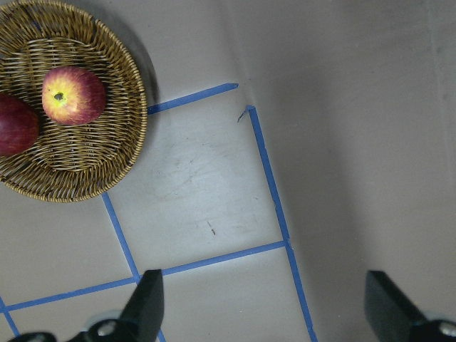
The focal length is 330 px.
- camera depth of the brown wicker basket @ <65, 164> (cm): 46.0
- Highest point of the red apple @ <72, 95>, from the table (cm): 6.9
